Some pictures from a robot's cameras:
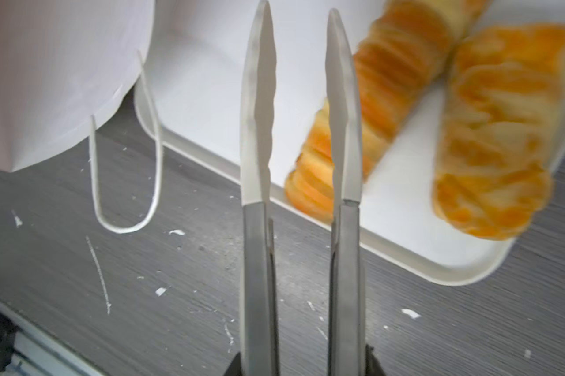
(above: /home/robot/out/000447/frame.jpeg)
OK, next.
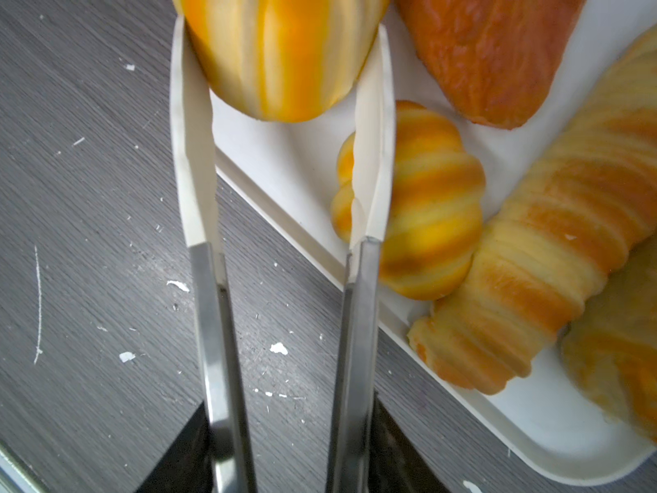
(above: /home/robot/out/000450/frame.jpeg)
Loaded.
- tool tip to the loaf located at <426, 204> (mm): 87
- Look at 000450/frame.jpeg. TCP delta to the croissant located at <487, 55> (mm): 86 right, 103 up and 79 forward
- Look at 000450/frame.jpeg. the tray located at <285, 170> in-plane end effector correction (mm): 2 left and 52 up
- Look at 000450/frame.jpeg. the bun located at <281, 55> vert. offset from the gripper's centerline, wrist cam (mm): 99 up
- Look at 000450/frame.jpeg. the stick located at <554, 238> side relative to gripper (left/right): right
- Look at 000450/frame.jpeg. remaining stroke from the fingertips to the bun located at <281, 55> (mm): 45
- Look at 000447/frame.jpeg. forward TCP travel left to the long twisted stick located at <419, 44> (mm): 131
